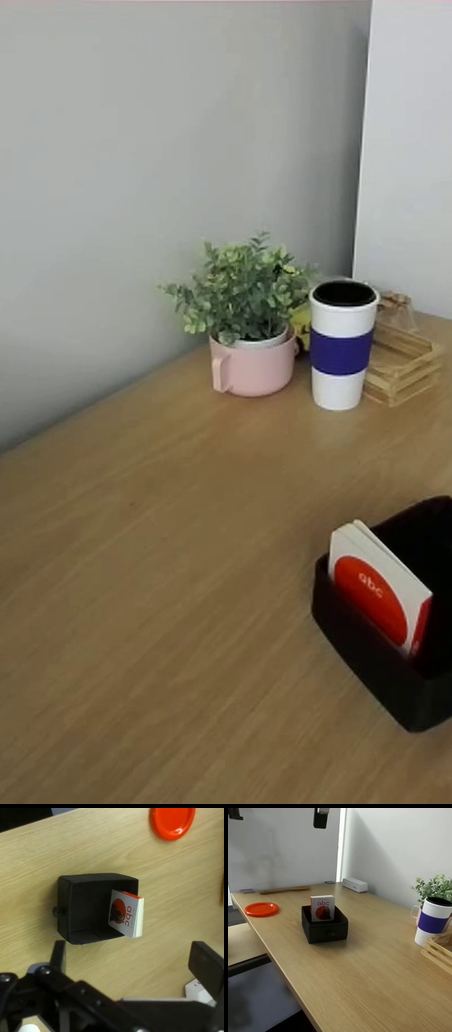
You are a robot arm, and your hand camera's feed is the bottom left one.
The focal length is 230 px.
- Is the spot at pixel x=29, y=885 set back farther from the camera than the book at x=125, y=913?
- no
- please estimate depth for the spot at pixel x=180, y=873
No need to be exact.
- 67 centimeters
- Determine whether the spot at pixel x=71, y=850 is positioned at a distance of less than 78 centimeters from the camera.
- yes
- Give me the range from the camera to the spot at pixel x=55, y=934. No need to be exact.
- 52 centimeters
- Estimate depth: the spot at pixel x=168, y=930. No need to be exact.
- 73 centimeters
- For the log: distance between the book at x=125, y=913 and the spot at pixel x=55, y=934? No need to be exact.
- 17 centimeters
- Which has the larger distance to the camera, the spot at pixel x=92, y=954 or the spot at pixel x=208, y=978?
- the spot at pixel x=92, y=954
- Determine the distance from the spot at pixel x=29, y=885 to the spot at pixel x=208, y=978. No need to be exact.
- 40 centimeters
